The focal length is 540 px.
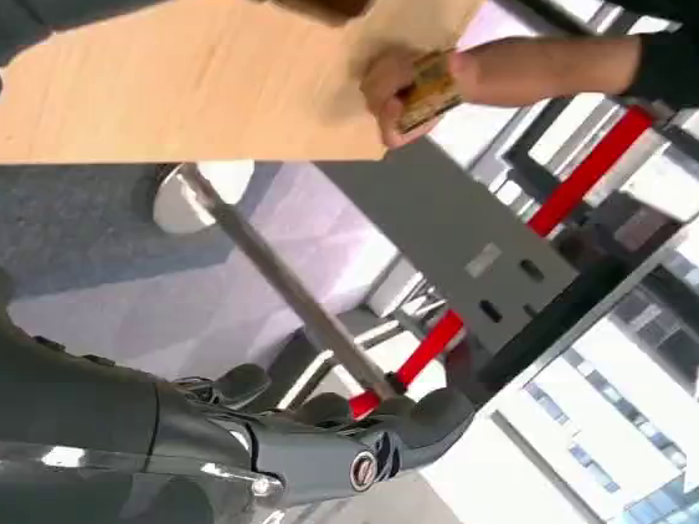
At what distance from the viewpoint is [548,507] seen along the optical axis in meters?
3.352

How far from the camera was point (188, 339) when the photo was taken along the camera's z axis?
239.3 cm

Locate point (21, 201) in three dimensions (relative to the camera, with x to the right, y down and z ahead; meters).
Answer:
(-0.803, -0.148, 1.273)

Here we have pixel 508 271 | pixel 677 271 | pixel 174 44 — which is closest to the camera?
pixel 174 44

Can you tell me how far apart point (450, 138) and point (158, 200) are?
1.754m

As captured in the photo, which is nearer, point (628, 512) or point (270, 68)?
point (270, 68)

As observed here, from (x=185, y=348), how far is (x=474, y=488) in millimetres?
1844

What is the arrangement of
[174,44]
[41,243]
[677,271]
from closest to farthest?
[174,44], [41,243], [677,271]

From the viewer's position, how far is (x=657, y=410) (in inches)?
137.54

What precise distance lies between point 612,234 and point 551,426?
322.0 centimetres

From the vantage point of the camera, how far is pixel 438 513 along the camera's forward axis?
9.514 ft

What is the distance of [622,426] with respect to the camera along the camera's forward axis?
3.600m

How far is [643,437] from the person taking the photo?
3540mm

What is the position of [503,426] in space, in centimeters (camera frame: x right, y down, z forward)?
(106.1, 114.2, 375.6)

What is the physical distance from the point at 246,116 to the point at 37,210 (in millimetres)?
1144

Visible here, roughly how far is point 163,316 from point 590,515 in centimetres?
297.7

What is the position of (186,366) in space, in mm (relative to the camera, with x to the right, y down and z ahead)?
(-799, 514, 2590)

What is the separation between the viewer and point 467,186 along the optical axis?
1.011 meters

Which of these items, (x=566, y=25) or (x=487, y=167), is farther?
(x=487, y=167)

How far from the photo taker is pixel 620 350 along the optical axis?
3572 mm

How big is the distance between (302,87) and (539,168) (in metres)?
3.223

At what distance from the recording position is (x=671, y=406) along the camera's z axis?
11.338ft

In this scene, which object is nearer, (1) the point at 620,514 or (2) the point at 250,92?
(2) the point at 250,92
